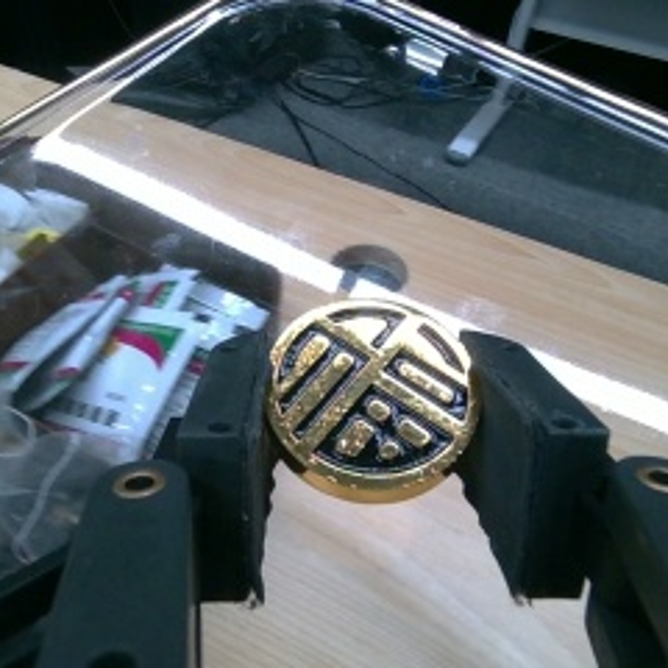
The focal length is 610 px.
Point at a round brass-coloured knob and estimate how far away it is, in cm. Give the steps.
Pixel: (371, 393)
Endpoints: (372, 301), (372, 499)
Apparent span = 499 - 301 = 198 px
Actual span ≈ 3.0 cm
Depth = focal length × actual span / apparent span = 610 × 3.0 / 198 = 9.2 cm
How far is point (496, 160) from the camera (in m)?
1.66
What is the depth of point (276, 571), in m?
0.26
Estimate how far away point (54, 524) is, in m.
0.21
